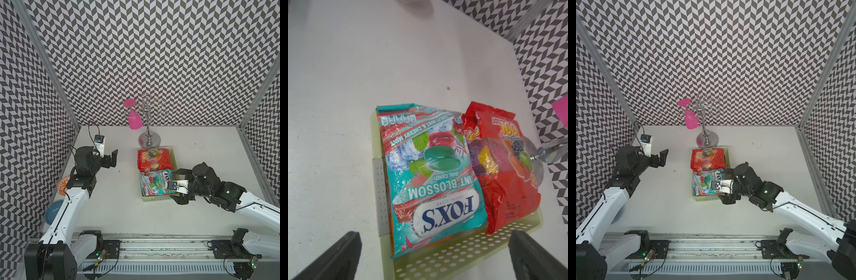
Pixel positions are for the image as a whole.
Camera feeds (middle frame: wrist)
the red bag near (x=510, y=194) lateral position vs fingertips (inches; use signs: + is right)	5
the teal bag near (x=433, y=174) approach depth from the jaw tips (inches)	4
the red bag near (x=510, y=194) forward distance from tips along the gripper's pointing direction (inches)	4
